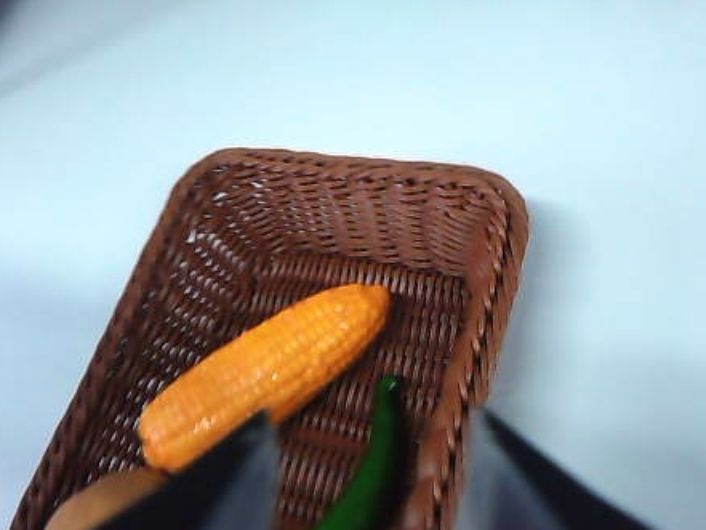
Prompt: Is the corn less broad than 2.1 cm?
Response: Nope

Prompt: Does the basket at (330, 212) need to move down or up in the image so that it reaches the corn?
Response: Down

